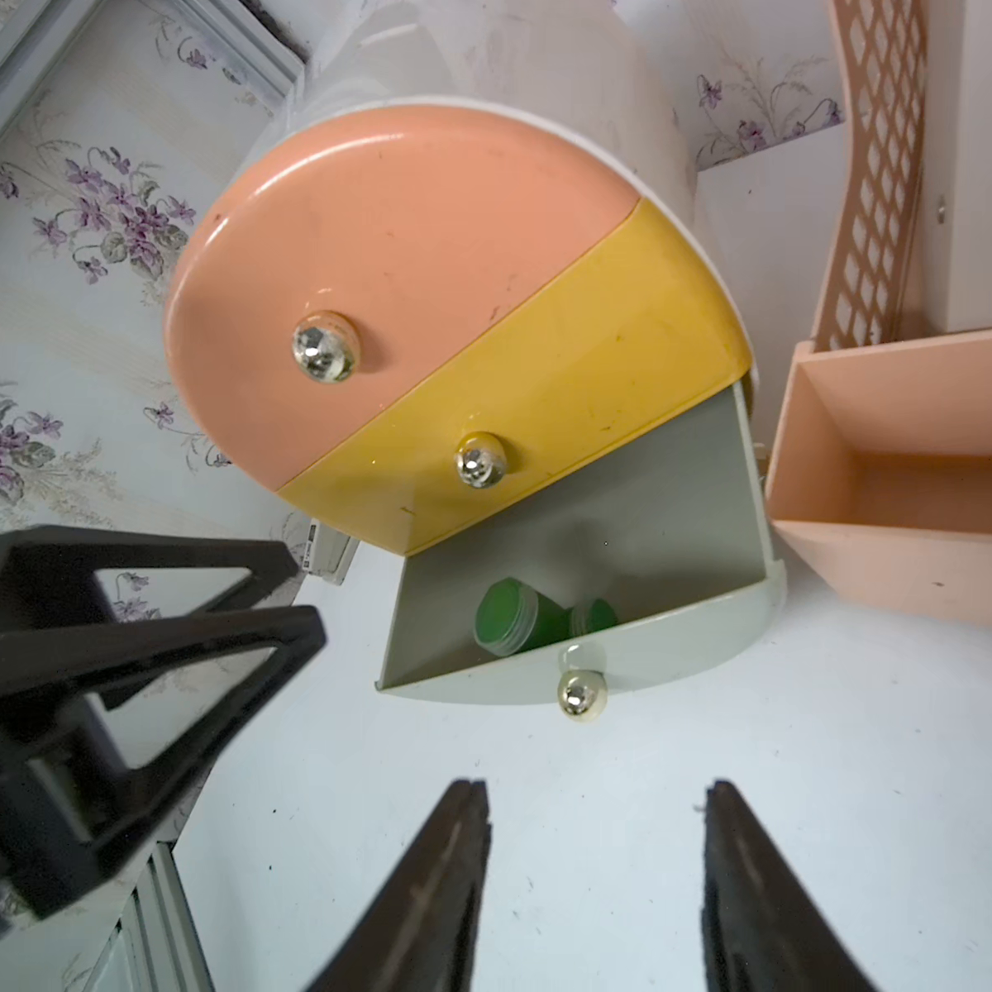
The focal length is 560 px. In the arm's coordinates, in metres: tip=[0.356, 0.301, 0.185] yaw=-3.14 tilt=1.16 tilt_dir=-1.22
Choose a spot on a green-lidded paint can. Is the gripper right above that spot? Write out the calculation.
Green-lidded paint can: pixel (521, 622)
Where the gripper would land: (867, 850)
Gap right in the picture ≈ -0.097 m
Gap up in the picture ≈ 0.077 m
Picture right, in the arm's axes = (cos(yaw), sin(yaw)) = (cos(-3.14), sin(-3.14)) = (-1.000, -0.002)
Picture up, in the arm's axes = (-sin(yaw), cos(yaw)) = (0.002, -1.000)
Move = gap right × picture right + gap up × picture up = -0.097 × (-1.000, -0.002) + 0.077 × (0.002, -1.000) = (0.097, -0.077) m
New position = tip + move = (0.356, 0.301) + (0.097, -0.077) = (0.453, 0.224) m
Length of the move = √(0.097² + (-0.077)²) = 0.124 m
Lined up (within 0.02 m)? 0.124 ≥ 0.02, so no
